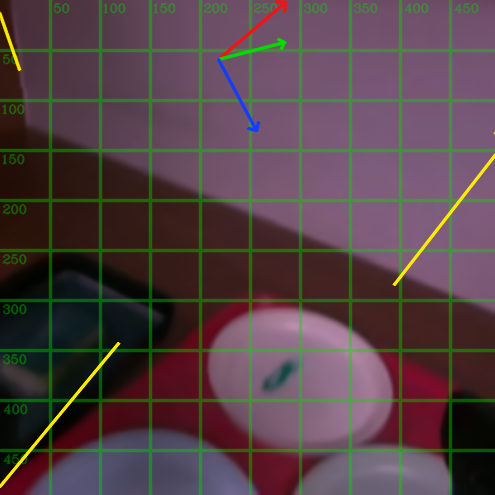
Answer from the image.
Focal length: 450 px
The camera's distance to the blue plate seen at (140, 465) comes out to three hundred seventy-one millimetres.
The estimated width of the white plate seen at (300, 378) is one hundred eighty-eight millimetres.
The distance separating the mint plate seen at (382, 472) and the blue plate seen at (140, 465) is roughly two hundred six millimetres.
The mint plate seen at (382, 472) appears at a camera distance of three hundred seventy-nine millimetres.
